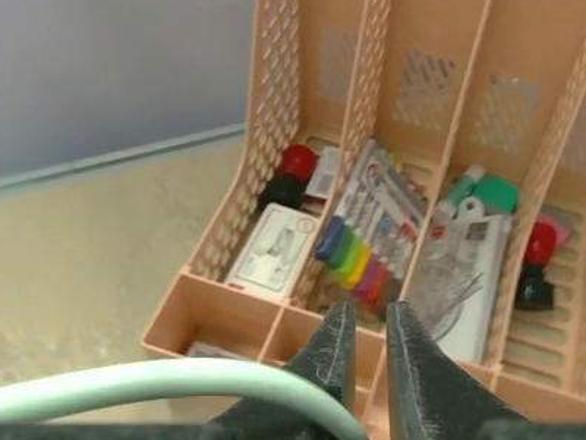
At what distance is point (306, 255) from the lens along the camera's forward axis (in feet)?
1.62

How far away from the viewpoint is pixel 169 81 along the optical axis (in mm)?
684

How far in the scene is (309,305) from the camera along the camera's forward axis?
542 millimetres

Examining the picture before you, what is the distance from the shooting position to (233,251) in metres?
0.57

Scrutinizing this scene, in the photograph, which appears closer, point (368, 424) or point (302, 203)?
point (368, 424)

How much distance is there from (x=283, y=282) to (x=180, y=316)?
0.09 meters

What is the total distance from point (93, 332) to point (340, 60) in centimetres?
32.7

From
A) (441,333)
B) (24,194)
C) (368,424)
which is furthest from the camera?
(24,194)

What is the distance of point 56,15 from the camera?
59.8 centimetres

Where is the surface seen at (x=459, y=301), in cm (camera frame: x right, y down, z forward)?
(14.3, 7.0, 53.2)

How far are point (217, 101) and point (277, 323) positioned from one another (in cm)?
33.9

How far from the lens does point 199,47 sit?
0.67 metres

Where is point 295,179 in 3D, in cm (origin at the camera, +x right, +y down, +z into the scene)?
(0.4, -3.8, 61.2)

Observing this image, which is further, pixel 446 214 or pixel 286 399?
pixel 446 214

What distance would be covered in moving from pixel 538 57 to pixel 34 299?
47.7 cm

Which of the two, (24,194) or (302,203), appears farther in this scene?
(24,194)

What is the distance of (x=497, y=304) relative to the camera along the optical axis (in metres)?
0.51

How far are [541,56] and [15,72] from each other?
0.47 metres

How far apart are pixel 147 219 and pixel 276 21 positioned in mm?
230

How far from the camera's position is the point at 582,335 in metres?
0.52

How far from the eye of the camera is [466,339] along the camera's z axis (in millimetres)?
507

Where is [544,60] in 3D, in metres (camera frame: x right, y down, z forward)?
(0.210, -0.133, 0.515)

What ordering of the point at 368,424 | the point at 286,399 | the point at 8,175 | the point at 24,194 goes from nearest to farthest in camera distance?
the point at 286,399
the point at 368,424
the point at 24,194
the point at 8,175
